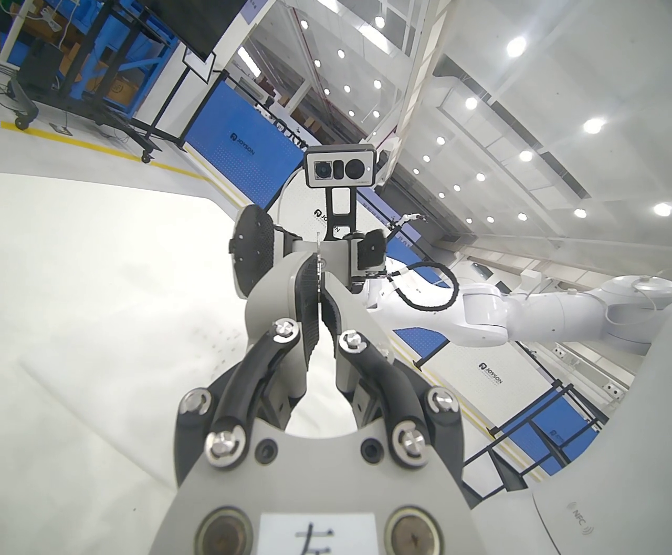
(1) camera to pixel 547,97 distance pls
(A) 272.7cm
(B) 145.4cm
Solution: (A) 272.7cm
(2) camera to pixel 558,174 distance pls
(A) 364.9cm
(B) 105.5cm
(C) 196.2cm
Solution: (A) 364.9cm
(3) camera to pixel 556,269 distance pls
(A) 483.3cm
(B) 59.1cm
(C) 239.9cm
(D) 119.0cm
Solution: (A) 483.3cm
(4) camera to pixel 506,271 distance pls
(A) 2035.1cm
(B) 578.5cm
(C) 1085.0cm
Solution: (B) 578.5cm
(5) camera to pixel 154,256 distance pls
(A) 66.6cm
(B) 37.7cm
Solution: (B) 37.7cm
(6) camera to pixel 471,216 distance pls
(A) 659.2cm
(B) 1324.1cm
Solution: (A) 659.2cm
